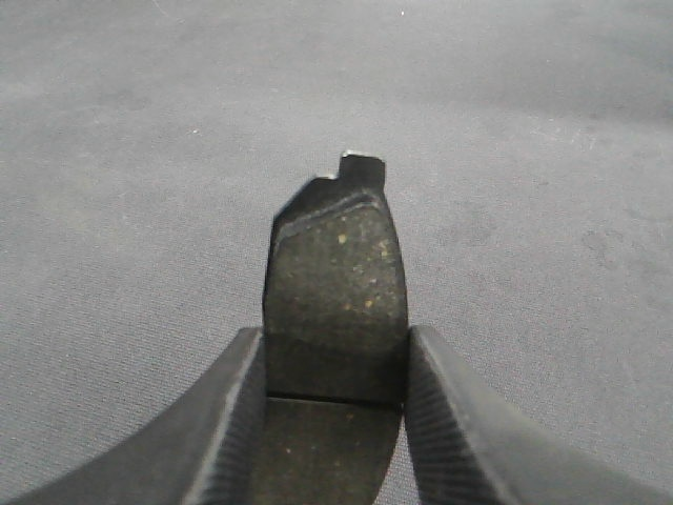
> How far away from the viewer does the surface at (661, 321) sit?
36.8 cm
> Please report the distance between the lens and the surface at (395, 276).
12.5 cm
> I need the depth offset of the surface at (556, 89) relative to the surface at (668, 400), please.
28.0 cm
